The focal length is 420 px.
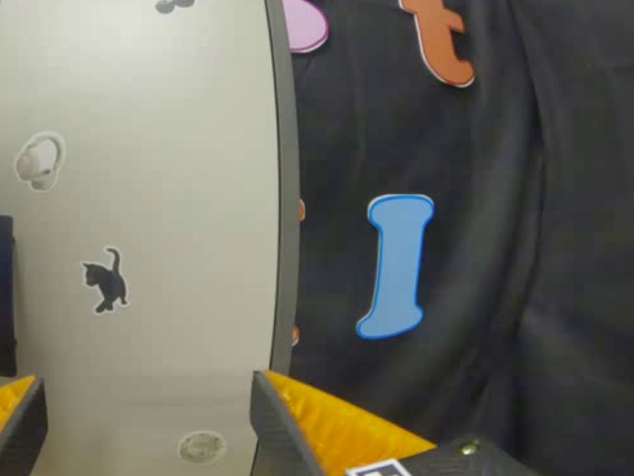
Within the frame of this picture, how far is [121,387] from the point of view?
31.1cm

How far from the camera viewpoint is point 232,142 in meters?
0.323

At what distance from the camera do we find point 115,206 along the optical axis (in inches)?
11.80

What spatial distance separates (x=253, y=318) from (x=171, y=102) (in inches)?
8.52

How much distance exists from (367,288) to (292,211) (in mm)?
525

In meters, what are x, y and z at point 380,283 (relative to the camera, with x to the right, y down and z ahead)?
(0.133, 0.103, 0.838)

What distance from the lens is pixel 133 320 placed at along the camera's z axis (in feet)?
1.017

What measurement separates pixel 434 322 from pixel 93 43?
863 mm

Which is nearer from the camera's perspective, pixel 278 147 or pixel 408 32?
pixel 278 147

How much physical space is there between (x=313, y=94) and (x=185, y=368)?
23.43 inches

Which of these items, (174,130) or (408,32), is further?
(408,32)

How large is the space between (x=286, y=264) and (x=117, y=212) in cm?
14.8

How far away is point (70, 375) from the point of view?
0.972 feet

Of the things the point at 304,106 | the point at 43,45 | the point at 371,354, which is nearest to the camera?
the point at 43,45

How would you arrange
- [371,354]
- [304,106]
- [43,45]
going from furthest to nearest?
[371,354]
[304,106]
[43,45]

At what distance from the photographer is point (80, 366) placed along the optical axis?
299 mm

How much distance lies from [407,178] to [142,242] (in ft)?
1.998

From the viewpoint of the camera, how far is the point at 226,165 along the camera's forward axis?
1.060 feet

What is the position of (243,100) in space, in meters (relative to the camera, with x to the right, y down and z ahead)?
(-0.055, -0.129, 0.324)

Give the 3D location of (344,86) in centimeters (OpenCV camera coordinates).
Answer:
(7.0, -31.5, 74.3)

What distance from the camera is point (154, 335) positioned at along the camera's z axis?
1.038 ft

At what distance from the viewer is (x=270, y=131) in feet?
1.088

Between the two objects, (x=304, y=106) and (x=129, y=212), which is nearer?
(x=129, y=212)
